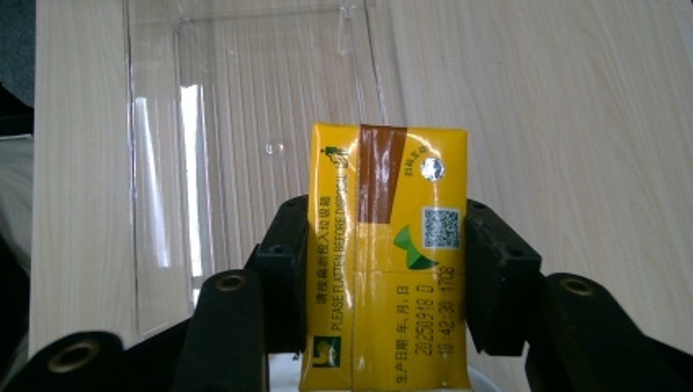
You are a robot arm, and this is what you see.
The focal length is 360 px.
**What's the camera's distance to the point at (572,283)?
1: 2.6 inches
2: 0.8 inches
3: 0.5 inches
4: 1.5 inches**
1: 2.6 inches

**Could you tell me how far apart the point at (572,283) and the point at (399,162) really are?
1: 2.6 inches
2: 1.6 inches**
2: 1.6 inches

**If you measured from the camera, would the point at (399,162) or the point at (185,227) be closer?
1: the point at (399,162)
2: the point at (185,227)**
1: the point at (399,162)

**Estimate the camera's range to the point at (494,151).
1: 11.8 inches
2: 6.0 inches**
1: 11.8 inches

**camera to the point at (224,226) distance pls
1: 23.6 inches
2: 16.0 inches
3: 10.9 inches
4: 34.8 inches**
3: 10.9 inches

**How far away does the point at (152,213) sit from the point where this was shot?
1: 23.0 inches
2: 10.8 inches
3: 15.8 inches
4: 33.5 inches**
2: 10.8 inches

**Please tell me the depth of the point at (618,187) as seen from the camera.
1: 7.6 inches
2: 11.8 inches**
2: 11.8 inches

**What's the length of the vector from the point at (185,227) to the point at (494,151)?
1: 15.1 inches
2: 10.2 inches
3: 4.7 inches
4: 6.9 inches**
2: 10.2 inches

